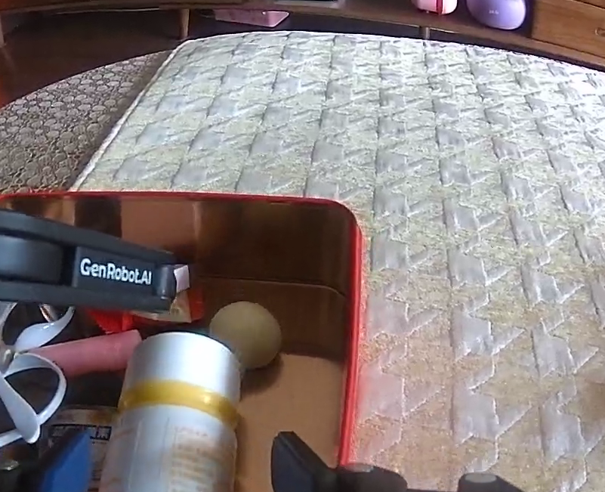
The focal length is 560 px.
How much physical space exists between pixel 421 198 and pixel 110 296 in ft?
0.821

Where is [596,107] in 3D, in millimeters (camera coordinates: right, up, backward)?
(272, 129, -453)

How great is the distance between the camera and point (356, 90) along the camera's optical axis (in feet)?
1.474

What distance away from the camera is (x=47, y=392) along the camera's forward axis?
20.3 centimetres

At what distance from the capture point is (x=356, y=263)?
0.211 metres

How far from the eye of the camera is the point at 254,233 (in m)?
0.254

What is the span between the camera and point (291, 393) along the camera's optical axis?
23.6cm

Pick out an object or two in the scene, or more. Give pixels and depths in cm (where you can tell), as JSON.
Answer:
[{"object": "quilted bed cover", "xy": [460, 189], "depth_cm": 35.2}, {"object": "beige ball", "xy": [246, 338]}]

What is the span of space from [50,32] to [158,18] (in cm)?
45.5

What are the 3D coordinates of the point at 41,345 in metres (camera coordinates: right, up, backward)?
(-0.113, -0.042, -0.225)

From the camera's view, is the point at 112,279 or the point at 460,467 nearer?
the point at 112,279

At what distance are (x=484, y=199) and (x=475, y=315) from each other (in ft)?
0.326

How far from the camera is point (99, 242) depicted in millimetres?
125

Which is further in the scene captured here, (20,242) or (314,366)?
(314,366)

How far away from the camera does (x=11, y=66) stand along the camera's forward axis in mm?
1759

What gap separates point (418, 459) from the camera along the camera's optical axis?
216 millimetres

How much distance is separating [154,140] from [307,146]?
0.111 m

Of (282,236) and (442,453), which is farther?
(282,236)
